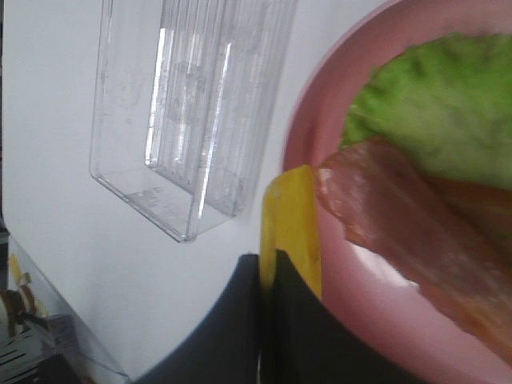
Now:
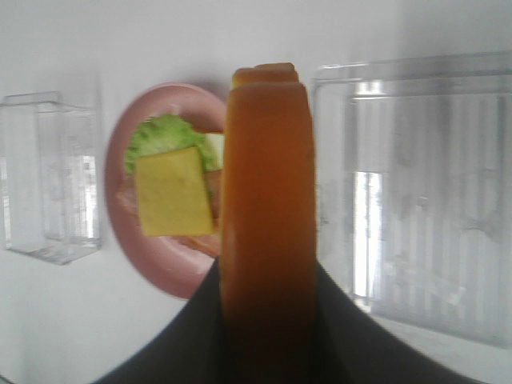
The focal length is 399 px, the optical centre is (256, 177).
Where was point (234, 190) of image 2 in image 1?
moved
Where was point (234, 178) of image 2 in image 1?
moved
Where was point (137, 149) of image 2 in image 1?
[384, 94]
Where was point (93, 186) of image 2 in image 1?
[245, 121]
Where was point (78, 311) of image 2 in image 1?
[176, 285]
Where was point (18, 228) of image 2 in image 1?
[113, 144]
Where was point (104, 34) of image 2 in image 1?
out of view
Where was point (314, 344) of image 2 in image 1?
on the gripper
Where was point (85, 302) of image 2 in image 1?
[190, 279]
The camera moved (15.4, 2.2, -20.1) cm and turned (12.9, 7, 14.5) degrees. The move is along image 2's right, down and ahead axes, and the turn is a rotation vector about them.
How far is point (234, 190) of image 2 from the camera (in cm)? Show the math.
Same point in image 1: it moved, so can't triangulate
Depth ~ 7.8 cm
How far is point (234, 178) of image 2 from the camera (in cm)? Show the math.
Same point in image 1: it moved, so can't triangulate
Depth ~ 7.8 cm
